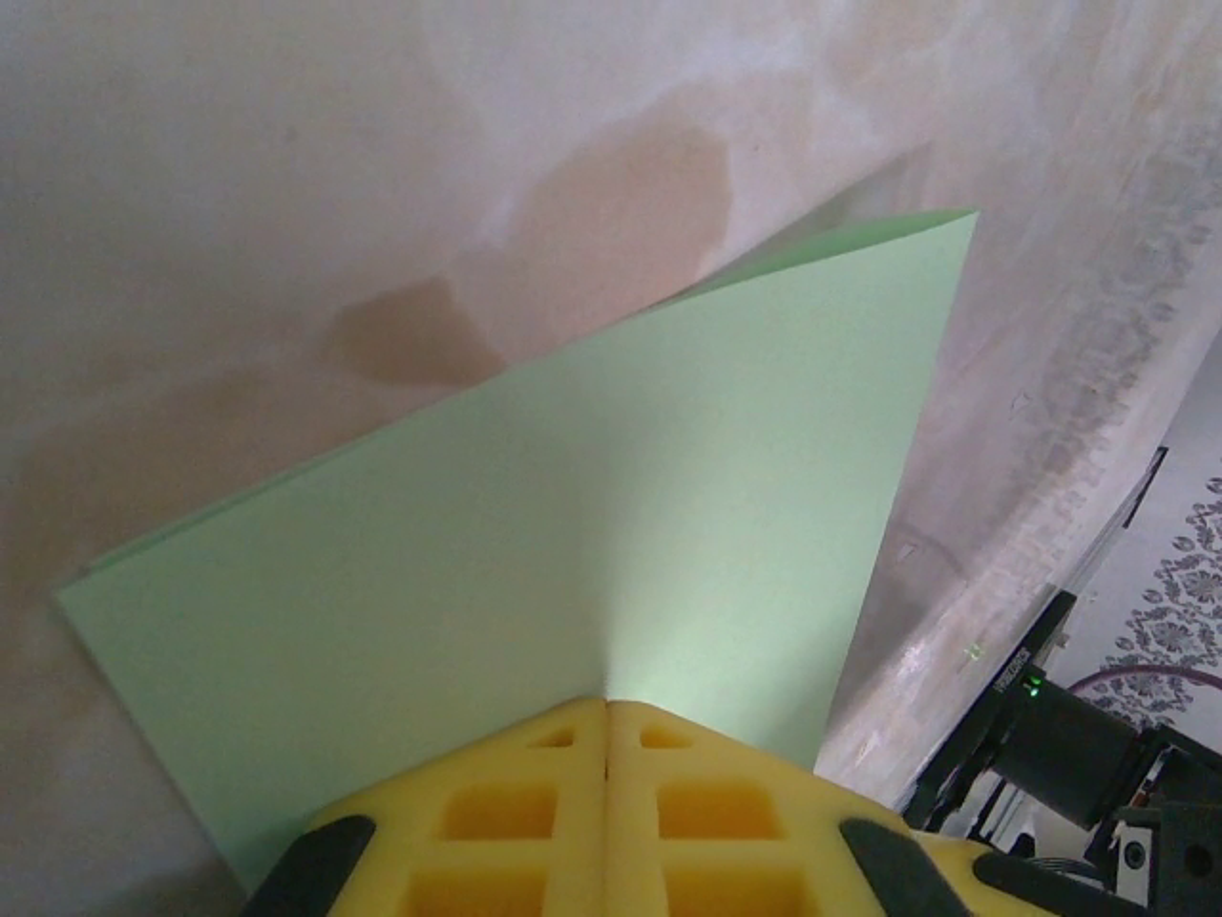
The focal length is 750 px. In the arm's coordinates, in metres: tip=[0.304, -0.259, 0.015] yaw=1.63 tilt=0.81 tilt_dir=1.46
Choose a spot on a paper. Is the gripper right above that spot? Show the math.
Paper: at (642, 516)
Where the gripper would land: (592, 729)
Offset right in the image ≈ 0.006 m
Offset up in the image ≈ 0.032 m
Image right, in the arm's axes = (cos(yaw), sin(yaw)) = (cos(1.63), sin(1.63)) = (-0.059, 0.998)
Image up, in the arm's axes = (-sin(yaw), cos(yaw)) = (-0.998, -0.059)
Move = offset right × image right + offset up × image up = 0.006 × (-0.059, 0.998) + 0.032 × (-0.998, -0.059) = (-0.032, 0.004) m
Goal = tip + move = (0.304, -0.259) + (-0.032, 0.004) = (0.272, -0.255) m
Length of the move = √((-0.032)² + 0.004²) = 0.032 m
Lined up (within 0.02 m)? 0.032 ≥ 0.02, so no
